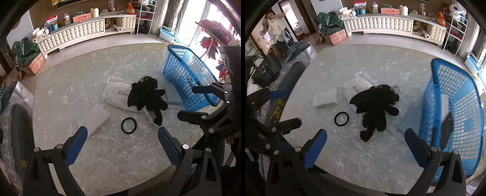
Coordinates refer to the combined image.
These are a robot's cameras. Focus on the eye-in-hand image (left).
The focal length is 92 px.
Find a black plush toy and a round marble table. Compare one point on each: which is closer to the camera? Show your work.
Black plush toy: pixel (147, 98), depth: about 26.0 cm
Round marble table: pixel (90, 78), depth: about 33.4 cm
Compare the depths: 26.0 < 33.4
Answer: black plush toy
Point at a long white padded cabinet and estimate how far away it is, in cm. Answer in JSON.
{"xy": [75, 35], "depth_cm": 100.6}
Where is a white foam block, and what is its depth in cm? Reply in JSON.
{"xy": [96, 117], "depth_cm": 25.6}
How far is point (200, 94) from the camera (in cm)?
20.1
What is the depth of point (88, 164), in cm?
20.3
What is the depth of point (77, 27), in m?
0.92
